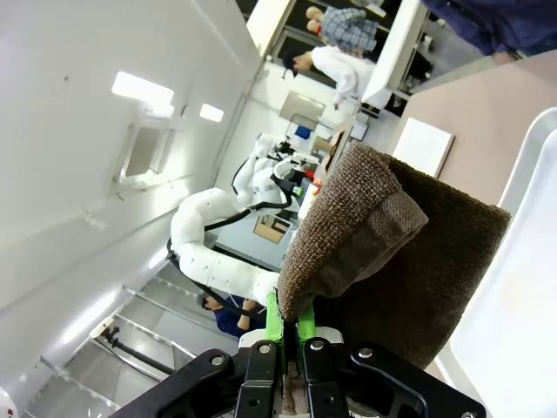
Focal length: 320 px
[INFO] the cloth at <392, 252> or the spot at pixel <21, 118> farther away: the spot at pixel <21, 118>
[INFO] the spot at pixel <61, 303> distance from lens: 231 cm
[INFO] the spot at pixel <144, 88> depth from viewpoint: 250 cm
